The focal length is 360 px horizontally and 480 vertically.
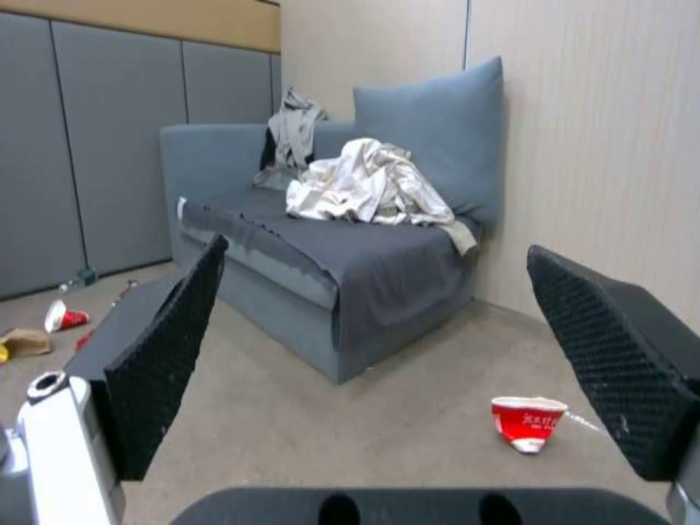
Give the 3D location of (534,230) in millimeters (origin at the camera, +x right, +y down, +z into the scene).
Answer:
(654, -103, 1246)

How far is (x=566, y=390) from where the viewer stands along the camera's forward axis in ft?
3.094

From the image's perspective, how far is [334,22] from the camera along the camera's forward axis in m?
1.779

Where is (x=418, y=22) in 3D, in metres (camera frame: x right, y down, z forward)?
(0.285, -0.769, 1.452)

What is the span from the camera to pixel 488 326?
1.267m

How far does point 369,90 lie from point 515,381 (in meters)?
1.008

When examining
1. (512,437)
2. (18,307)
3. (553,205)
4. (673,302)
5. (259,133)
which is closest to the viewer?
(512,437)

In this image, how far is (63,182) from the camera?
1564 mm

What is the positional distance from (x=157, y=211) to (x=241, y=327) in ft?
2.973

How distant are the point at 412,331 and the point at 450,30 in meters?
0.896

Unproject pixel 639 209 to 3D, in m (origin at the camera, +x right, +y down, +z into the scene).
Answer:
(0.854, -0.134, 1.031)

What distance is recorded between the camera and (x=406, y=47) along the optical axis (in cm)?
151.0

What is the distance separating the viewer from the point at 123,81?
1.638 metres

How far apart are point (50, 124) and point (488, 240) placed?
186.7 centimetres

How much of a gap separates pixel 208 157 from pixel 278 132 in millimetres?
374

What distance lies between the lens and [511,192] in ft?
4.205

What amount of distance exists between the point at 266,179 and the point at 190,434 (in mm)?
1235

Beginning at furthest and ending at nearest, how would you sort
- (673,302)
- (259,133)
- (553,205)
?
(259,133), (553,205), (673,302)

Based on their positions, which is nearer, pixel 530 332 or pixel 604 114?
pixel 604 114

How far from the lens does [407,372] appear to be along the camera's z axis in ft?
3.379

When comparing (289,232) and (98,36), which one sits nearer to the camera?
(289,232)

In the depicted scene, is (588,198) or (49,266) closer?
(588,198)

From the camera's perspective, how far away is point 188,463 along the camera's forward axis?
0.756 m
